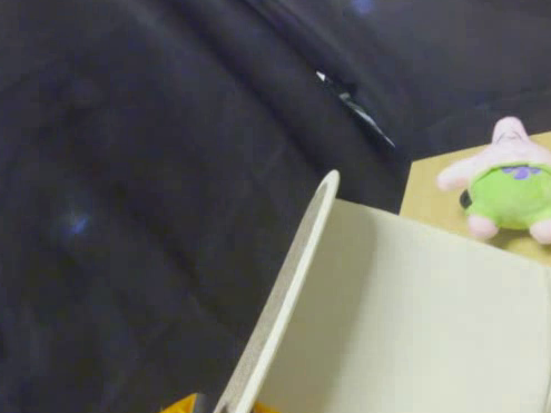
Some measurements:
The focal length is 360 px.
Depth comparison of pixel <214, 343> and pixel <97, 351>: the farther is pixel <214, 343>.
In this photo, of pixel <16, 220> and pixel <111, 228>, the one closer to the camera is pixel <16, 220>.
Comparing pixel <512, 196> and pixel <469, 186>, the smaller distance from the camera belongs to pixel <512, 196>.
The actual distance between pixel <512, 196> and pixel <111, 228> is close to 504 mm.
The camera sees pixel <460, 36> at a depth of 609 mm.
